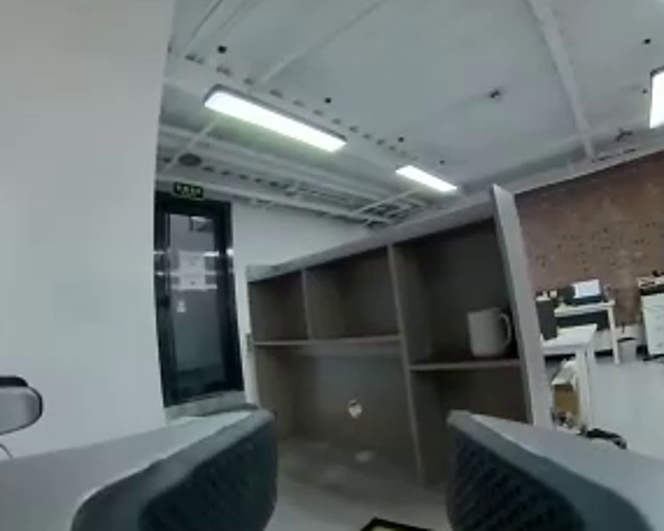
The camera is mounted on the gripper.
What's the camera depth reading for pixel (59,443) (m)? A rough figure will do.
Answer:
0.8
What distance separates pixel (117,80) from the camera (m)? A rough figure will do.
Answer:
1.1
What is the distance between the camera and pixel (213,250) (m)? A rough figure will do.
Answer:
4.2
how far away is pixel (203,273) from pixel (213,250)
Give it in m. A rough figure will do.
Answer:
0.3
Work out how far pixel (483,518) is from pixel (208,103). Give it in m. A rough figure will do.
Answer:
2.3
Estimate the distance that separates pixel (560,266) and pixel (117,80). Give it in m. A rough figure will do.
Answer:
4.9
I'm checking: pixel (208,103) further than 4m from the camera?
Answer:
No
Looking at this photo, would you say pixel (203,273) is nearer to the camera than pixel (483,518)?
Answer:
No
